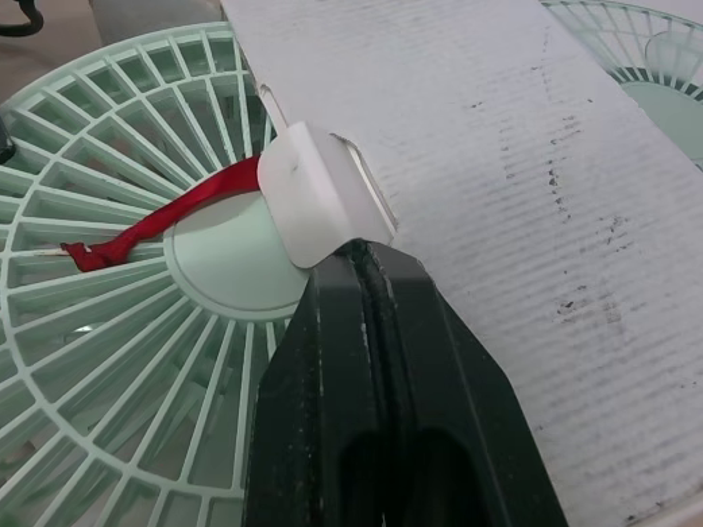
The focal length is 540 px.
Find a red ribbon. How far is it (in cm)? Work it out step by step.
Position in the image: (172, 217)
Endpoints: (74, 262), (256, 177)
Apparent span = sqrt((256 - 74)^2 + (262 - 177)^2) = 201 px
Actual span ≈ 4.2 cm
Distance from the camera = focal length * actual span / apparent span = 540 * 4.2 / 201 = 11.3 cm
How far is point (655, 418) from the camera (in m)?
0.088
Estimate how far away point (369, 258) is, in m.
0.088
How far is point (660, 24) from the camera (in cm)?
15.9
